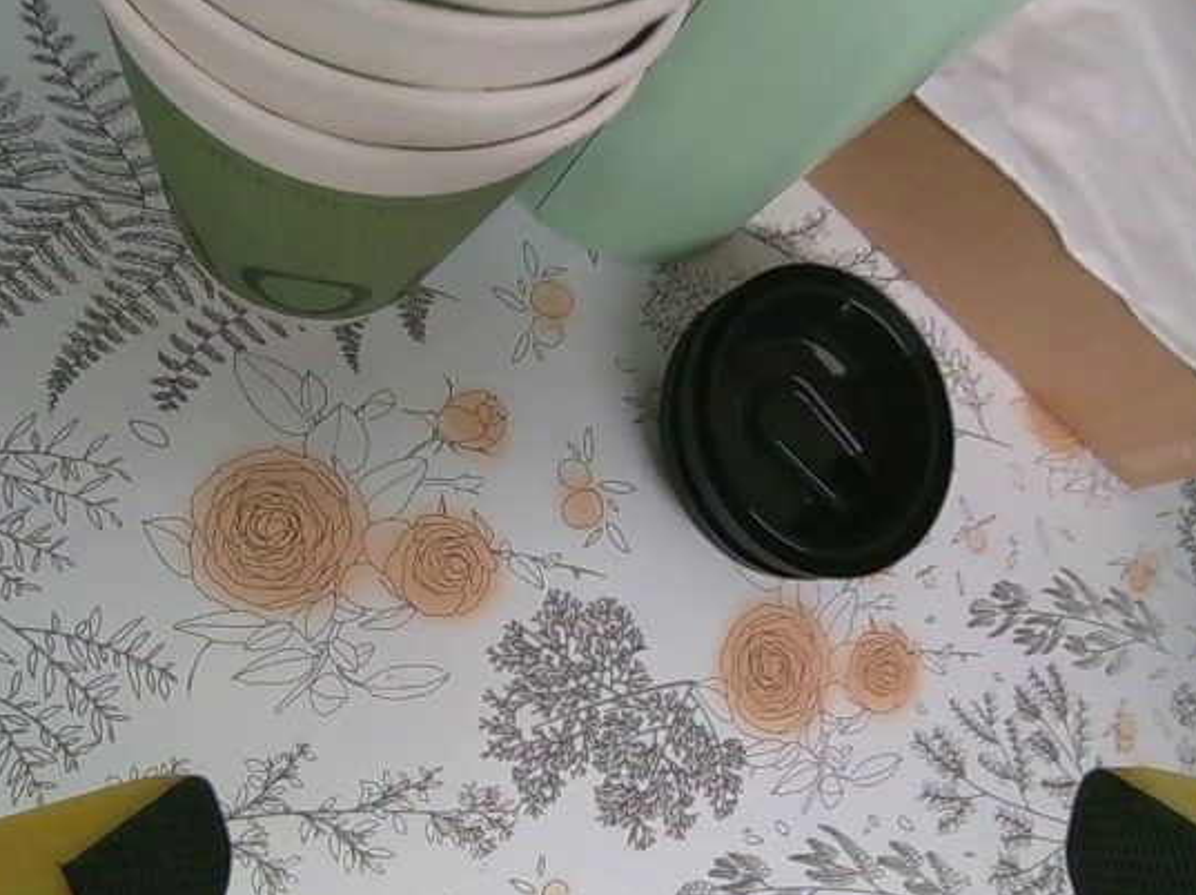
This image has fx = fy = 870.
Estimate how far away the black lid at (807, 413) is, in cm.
24.8
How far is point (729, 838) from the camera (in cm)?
24.9
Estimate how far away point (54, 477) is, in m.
0.19
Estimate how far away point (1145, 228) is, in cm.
30.2
